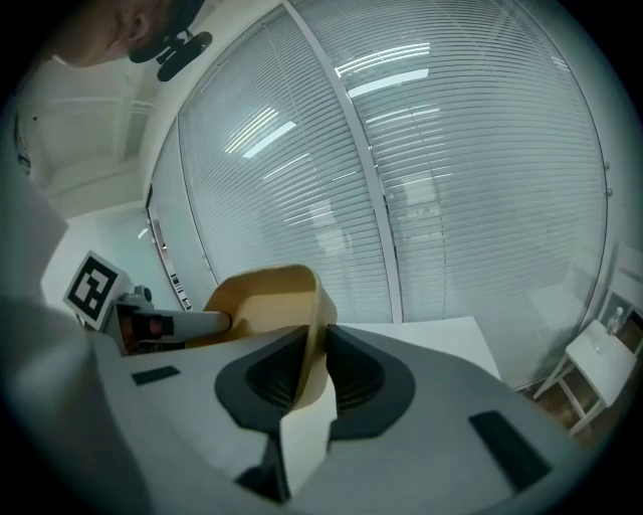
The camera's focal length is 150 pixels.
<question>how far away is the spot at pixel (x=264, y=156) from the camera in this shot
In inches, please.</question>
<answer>20.2 inches.</answer>
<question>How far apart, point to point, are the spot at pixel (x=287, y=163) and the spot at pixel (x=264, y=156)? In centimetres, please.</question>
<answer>12.0 centimetres.</answer>
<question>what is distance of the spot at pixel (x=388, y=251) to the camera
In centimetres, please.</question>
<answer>41.4 centimetres.</answer>
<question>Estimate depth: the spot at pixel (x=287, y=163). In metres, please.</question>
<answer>0.488 metres.</answer>
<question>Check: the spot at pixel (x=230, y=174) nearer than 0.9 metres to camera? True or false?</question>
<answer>True.</answer>
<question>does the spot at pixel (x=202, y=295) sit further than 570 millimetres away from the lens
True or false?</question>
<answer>True.</answer>
